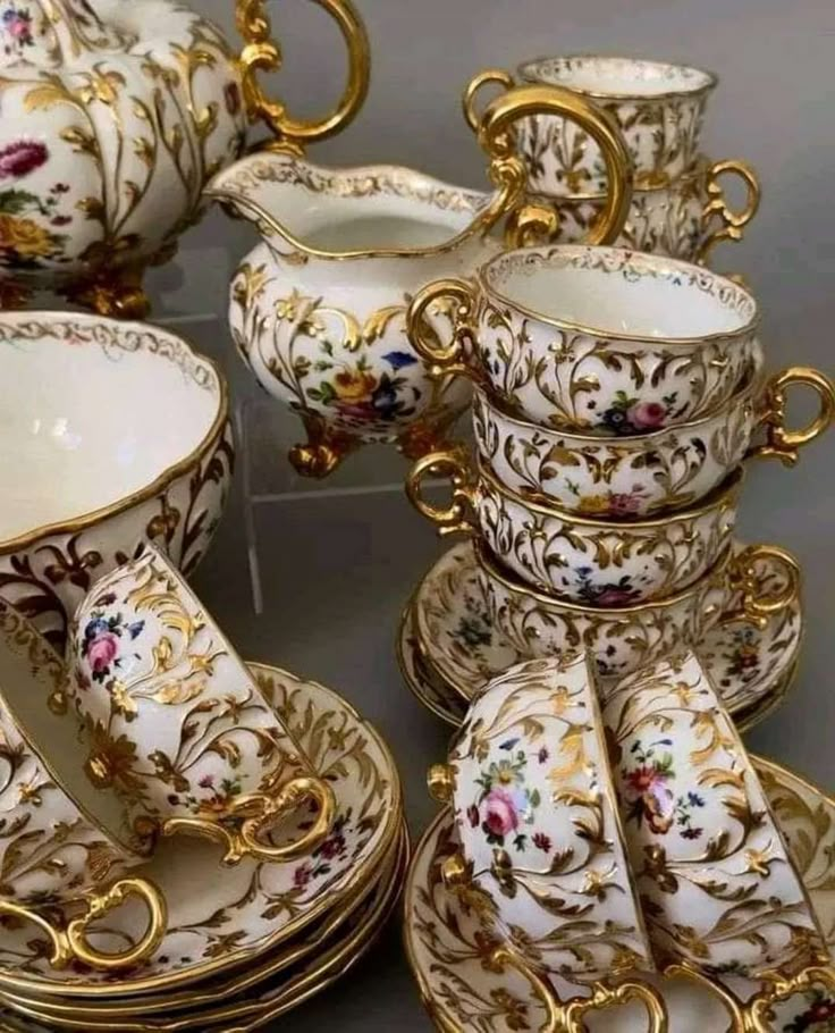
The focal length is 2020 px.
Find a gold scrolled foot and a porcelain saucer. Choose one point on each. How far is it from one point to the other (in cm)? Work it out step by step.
Gold scrolled foot: at (112, 294), depth ≈ 82.9 cm
Porcelain saucer: at (480, 651), depth ≈ 75.6 cm
Gap in the image plane ≈ 20.5 cm
Depth gap = 82.9 - 75.6 = 7.3 cm
Total distance = √(gap in the image plane² + depth gap²) = √(20.5² + 7.3²) = 21.8 cm
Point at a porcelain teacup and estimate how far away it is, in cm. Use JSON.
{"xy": [543, 824], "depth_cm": 58.4}
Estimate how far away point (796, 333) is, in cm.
98.4
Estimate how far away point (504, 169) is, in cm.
72.8
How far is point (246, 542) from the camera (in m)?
0.87
